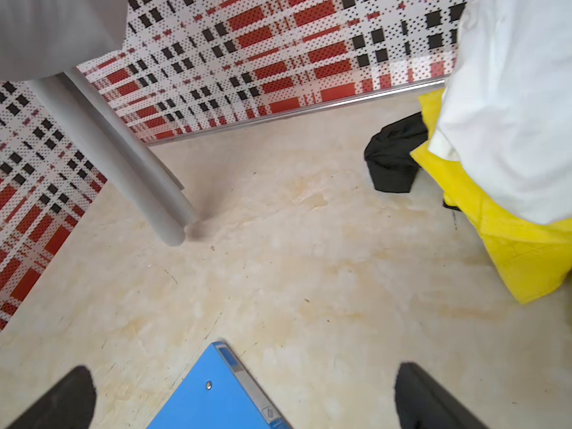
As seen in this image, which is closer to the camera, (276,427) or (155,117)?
(276,427)

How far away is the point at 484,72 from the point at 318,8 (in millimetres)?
335

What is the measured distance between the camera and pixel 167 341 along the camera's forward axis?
422mm

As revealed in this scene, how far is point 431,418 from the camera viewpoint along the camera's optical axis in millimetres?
81

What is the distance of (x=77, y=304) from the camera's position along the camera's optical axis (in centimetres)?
54.1

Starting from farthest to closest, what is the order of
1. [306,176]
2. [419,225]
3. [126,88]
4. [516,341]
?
[126,88], [306,176], [419,225], [516,341]

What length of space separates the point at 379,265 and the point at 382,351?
0.087m

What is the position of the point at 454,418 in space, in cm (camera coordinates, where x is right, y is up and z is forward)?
(3.6, -4.1, 7.6)

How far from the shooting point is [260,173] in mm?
553

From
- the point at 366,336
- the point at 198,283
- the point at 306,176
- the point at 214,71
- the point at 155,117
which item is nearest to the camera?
the point at 366,336

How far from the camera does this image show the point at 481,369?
0.949 feet

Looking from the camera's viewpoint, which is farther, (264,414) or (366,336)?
(366,336)

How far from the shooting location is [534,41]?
0.247 m

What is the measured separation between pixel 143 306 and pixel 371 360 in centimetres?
33.6

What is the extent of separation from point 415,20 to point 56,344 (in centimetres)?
75.1

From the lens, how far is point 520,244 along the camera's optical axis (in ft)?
0.975

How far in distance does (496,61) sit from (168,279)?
0.459 m

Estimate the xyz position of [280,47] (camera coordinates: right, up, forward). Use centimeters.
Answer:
(-1.2, 28.7, 58.4)

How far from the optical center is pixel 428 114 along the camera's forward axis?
1.271 ft

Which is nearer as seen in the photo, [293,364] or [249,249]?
[293,364]

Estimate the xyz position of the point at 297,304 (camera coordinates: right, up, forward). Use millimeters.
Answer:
(12, -97, 384)

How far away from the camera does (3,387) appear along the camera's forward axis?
1.612 feet

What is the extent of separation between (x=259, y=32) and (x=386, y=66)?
230 mm
